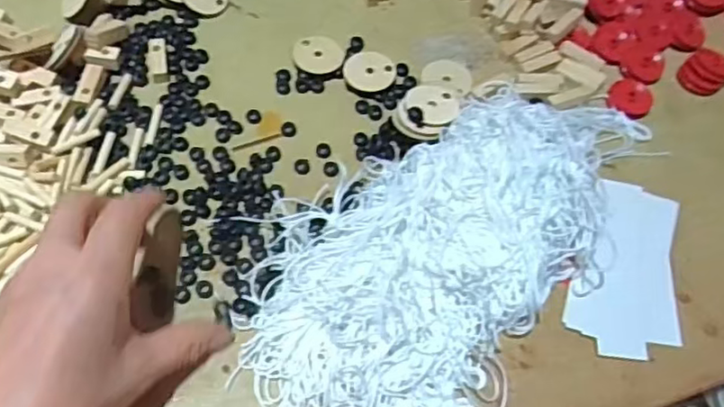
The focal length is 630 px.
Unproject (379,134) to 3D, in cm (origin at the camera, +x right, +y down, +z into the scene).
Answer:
(1.1, -4.4, 40.7)

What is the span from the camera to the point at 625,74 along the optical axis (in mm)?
448

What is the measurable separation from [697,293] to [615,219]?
0.060 meters

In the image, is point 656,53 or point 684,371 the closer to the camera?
point 684,371

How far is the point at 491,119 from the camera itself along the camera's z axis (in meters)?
0.377

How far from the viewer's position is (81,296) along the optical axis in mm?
265

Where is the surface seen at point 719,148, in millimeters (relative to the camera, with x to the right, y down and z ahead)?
(230, -35, 431)

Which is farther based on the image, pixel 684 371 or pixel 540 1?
pixel 540 1

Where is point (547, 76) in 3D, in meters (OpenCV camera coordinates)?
(0.123, -0.085, 0.439)

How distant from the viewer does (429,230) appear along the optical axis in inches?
14.19

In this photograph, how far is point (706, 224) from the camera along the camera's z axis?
0.400m

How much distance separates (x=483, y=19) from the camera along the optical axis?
46.6 centimetres

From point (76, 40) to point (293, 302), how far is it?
0.226m

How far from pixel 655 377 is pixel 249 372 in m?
0.216

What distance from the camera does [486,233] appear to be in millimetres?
348

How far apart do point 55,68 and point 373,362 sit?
0.905 feet

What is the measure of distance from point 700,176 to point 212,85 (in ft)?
1.043

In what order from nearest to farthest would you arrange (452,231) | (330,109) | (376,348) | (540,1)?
1. (376,348)
2. (452,231)
3. (330,109)
4. (540,1)

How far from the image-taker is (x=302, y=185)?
38.9 cm

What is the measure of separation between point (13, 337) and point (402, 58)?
11.86 inches

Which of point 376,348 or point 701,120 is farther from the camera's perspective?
point 701,120

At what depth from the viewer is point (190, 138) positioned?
15.64 inches

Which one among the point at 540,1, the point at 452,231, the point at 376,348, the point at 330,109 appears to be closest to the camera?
the point at 376,348
